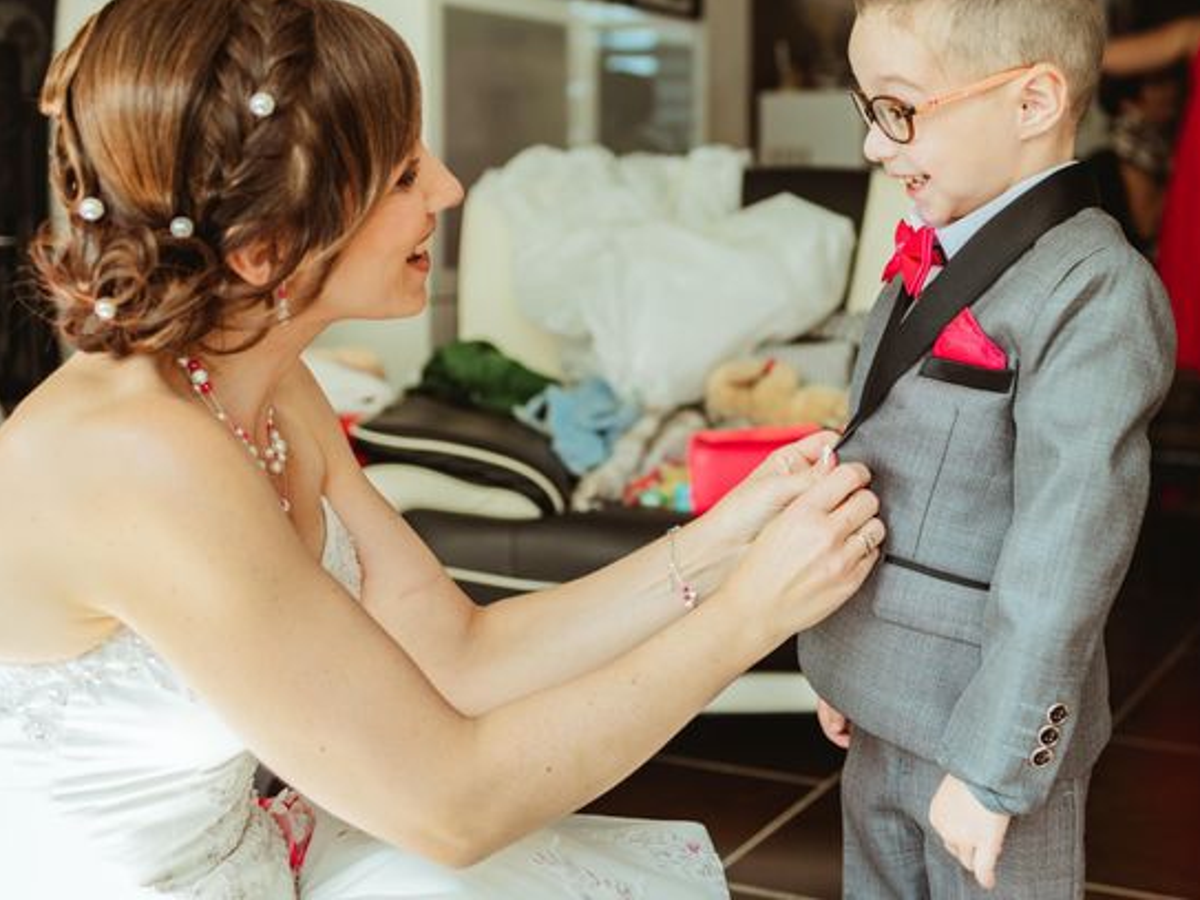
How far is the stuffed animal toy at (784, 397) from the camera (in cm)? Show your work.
Edges: (704, 391), (846, 393)
Physical size ≈ 26.1 cm
Size in pixels = √((846 − 704)² + (393 − 391)²) = 142 px
Focal length ≈ 1670 px
Distance from the camera = focal length × physical size / size in pixels = 1670 × 26.1 / 142 = 307.0 cm
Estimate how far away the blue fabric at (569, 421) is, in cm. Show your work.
Edges: (544, 388), (609, 455)
Physical size ≈ 17.1 cm
Size in pixels = √((609 − 544)² + (455 − 388)²) = 93 px
Distance from the camera = focal length × physical size / size in pixels = 1670 × 17.1 / 93 = 307.1 cm
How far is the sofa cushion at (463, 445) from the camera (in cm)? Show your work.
Edges: (356, 426), (574, 488)
Physical size ≈ 38.5 cm
Size in pixels = √((574 − 356)² + (488 − 426)²) = 227 px
Distance from the camera = focal length × physical size / size in pixels = 1670 × 38.5 / 227 = 283.2 cm
